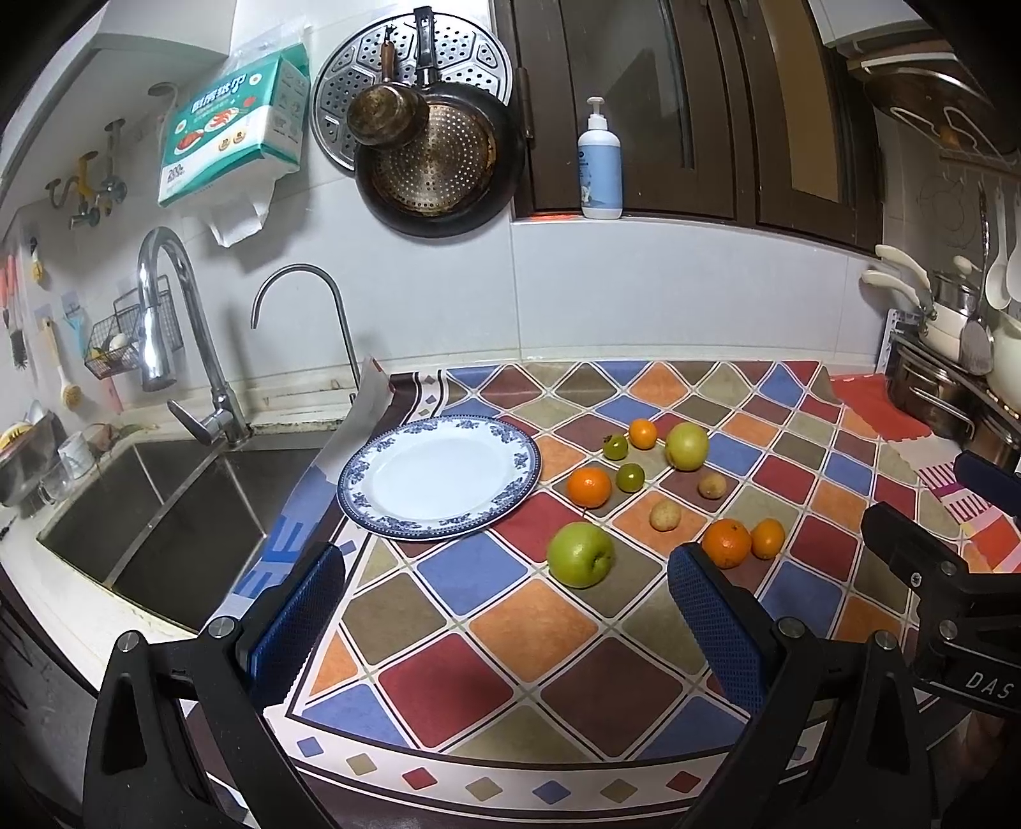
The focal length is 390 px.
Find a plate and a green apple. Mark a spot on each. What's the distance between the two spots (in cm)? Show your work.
Plate: at (434, 479), depth ≈ 41.2 cm
Green apple: at (579, 553), depth ≈ 26.2 cm
Offset across the image ≈ 13.3 cm
Depth offset = 41.2 − 26.2 = 15.0 cm
Distance = √(offset across the image² + depth offset²) = √(13.3² + 15.0²) = 20.0 cm
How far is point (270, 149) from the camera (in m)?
0.328
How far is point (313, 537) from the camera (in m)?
0.354
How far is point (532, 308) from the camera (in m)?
0.541
